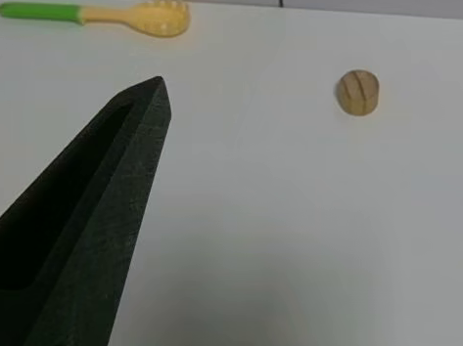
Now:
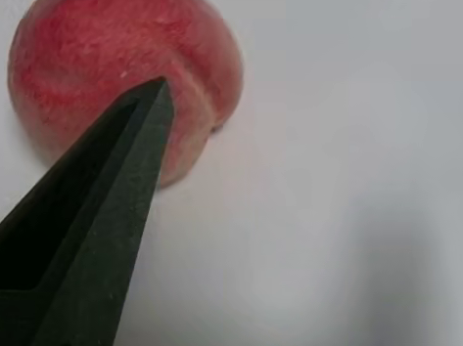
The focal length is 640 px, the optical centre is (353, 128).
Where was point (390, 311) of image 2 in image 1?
out of view
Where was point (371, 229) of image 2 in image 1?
out of view
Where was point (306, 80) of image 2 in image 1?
out of view
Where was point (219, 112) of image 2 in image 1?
out of view
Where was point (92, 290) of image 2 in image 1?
on the gripper
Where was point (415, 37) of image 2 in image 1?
out of view
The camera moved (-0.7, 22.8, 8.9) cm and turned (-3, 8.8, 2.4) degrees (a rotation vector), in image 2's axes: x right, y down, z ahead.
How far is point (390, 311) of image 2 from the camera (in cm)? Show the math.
In image 1: out of view, so can't triangulate
Depth ≈ 22.4 cm
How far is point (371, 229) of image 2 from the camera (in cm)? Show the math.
In image 1: out of view, so can't triangulate
Depth ≈ 23.9 cm
